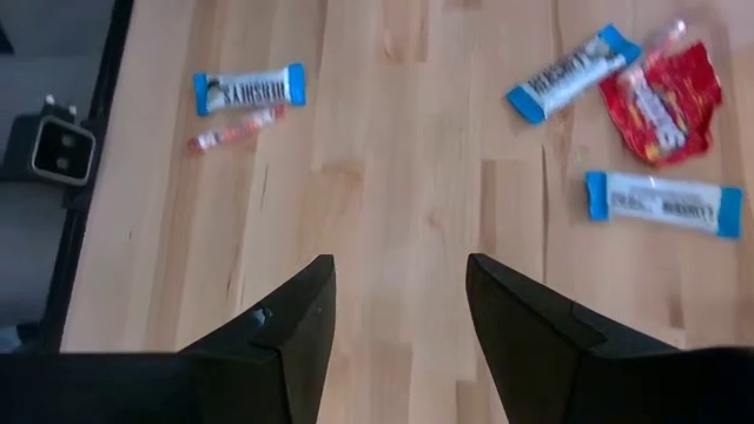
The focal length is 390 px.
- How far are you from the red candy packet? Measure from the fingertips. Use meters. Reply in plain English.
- 0.261 metres.
